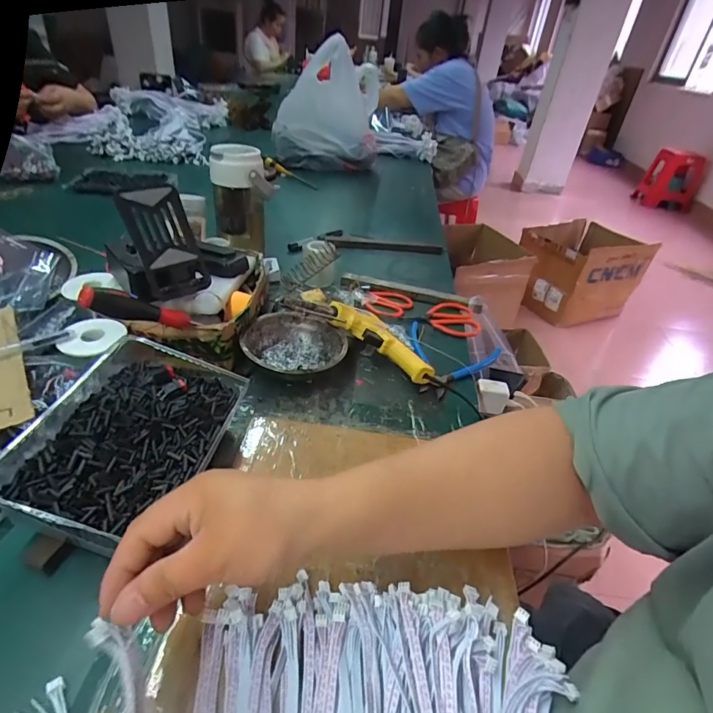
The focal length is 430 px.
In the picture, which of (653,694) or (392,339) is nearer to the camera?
(653,694)

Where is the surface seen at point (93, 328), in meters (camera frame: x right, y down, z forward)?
(-0.282, -0.030, 0.464)

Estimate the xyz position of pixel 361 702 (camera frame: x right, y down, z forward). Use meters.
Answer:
(0.003, 0.216, 0.270)

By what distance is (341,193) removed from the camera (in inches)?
41.61

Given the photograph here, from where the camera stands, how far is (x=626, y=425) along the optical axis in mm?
294

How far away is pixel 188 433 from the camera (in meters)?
0.39

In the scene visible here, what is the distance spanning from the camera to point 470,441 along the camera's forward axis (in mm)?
331

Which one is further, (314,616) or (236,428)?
(236,428)

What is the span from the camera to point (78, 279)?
1.745ft

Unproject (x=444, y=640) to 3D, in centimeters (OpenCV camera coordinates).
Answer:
(6.1, 19.5, 29.7)

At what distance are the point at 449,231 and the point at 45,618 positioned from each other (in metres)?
1.81

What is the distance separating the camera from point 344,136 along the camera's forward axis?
1.19 m

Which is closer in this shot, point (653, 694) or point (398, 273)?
point (653, 694)

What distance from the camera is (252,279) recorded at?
0.61 meters

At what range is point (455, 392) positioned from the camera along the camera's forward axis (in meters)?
0.53

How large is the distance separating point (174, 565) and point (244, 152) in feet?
1.94

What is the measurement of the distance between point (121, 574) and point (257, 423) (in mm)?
231

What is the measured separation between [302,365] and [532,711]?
1.214 ft

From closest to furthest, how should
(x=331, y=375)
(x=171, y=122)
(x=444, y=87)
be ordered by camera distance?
(x=331, y=375) < (x=171, y=122) < (x=444, y=87)

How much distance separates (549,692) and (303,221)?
1.03 metres

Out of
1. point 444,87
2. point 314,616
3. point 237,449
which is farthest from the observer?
point 444,87

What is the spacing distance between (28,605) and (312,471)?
0.23 metres

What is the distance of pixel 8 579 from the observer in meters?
0.32
